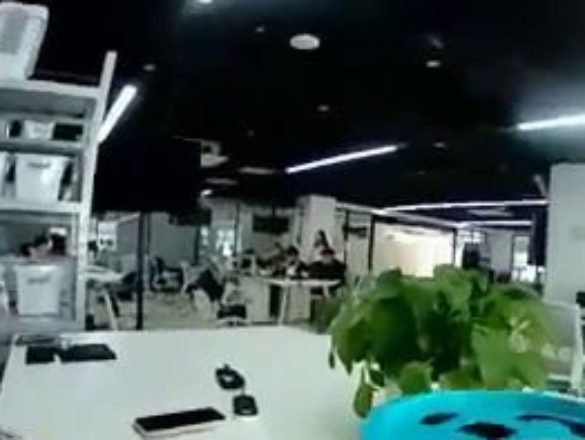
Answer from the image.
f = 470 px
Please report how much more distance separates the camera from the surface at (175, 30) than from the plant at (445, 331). 2.82 m
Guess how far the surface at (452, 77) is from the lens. 3.59 m
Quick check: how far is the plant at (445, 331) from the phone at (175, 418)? 0.49 m
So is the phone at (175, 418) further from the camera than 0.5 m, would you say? yes
